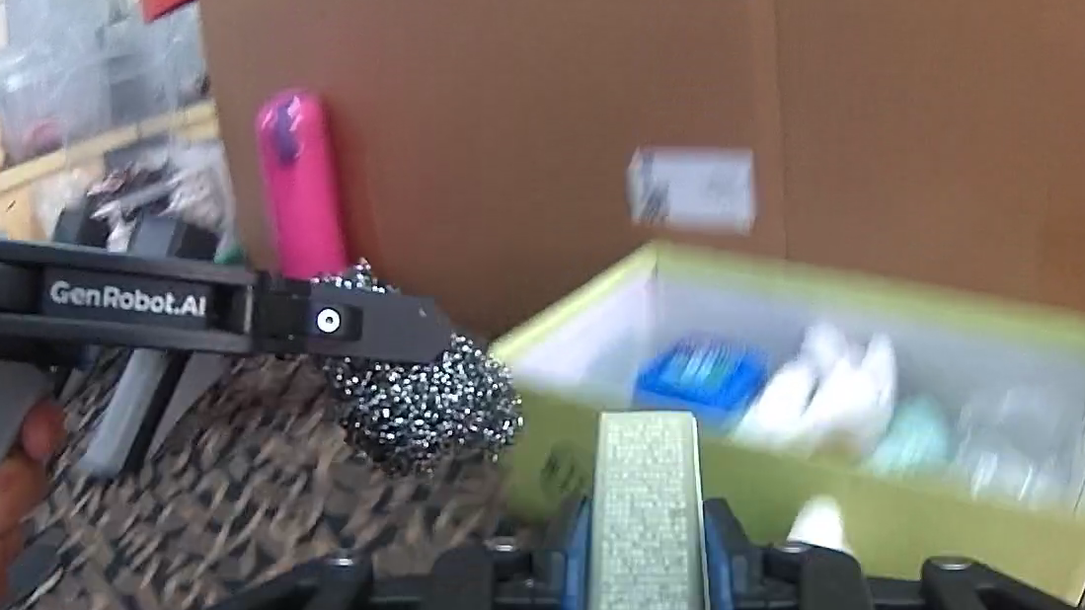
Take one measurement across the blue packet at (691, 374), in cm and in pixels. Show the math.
Real span ≈ 6.0 cm
Edges: (647, 363), (758, 393)
Span in pixels = sqrt((758 - 647)^2 + (393 - 363)^2) = 115 px
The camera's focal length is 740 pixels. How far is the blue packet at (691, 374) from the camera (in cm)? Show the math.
Depth = focal length * real span / span in pixels = 740 * 6.0 / 115 = 38.6 cm
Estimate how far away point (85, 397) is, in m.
0.501
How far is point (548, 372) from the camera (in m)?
0.379
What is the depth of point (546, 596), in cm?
9.3
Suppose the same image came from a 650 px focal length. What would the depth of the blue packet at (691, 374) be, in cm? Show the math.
Depth = focal length * real span / span in pixels = 650 * 6.0 / 115 = 33.9 cm
